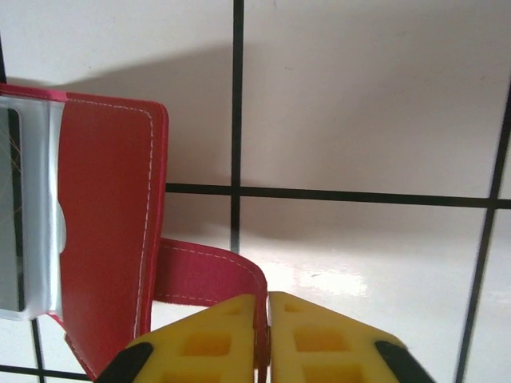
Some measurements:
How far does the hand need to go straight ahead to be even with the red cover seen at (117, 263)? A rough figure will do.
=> Approximately 2cm.
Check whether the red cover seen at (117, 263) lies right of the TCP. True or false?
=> False
